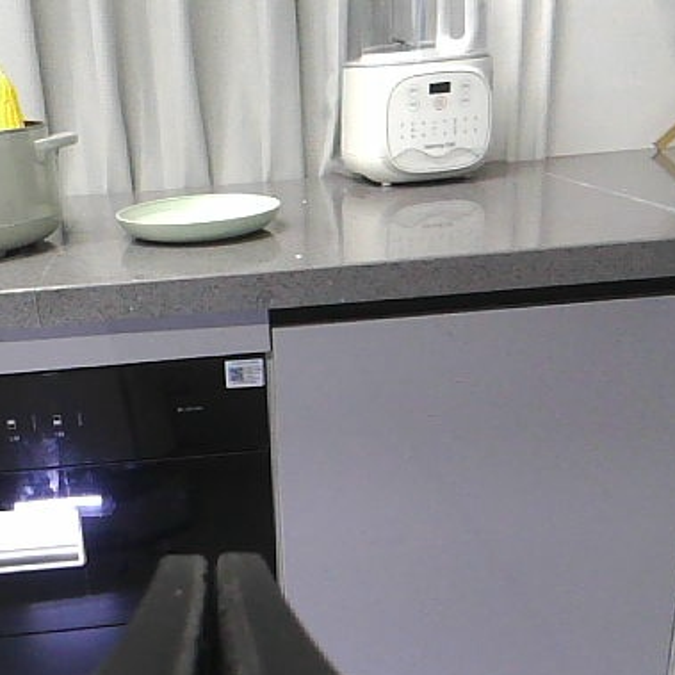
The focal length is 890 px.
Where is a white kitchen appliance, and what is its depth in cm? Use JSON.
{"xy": [414, 81], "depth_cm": 121.5}
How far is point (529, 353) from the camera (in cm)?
91.5
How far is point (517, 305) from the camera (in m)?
0.898
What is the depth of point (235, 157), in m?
1.461
